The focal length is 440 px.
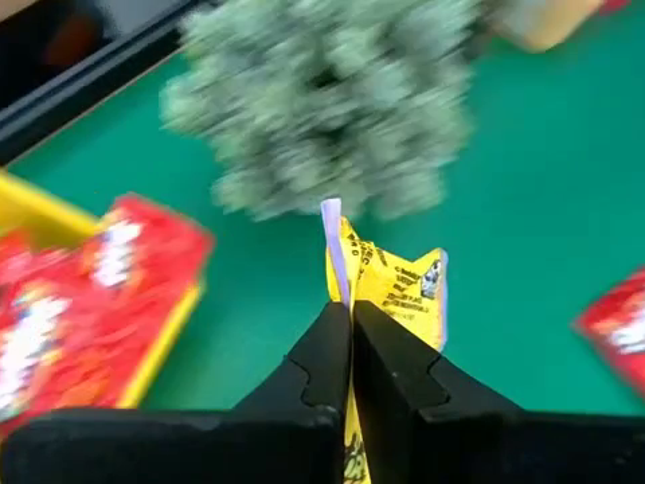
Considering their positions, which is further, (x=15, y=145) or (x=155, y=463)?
(x=15, y=145)

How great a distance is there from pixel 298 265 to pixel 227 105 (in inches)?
4.68

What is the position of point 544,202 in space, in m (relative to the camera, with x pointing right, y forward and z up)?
(0.161, 0.327, 0.029)

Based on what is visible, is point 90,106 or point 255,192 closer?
point 255,192

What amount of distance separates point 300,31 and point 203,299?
0.159m

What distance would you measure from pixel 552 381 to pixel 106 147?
0.328m

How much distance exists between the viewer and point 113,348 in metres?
0.196

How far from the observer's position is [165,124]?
0.306 meters

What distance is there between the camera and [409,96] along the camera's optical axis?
19.7 centimetres

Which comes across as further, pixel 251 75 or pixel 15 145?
pixel 15 145

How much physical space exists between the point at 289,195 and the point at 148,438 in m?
0.191

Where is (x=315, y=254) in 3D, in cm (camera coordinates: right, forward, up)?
(-0.5, 28.4, -0.8)

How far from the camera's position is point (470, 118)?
13.74 inches

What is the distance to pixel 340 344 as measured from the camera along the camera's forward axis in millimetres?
79

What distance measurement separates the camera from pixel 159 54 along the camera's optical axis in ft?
1.064

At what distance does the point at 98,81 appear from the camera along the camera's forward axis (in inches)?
11.74

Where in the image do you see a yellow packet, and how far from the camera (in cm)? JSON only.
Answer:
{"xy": [389, 289], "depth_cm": 12.1}

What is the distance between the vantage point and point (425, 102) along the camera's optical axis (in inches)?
7.74
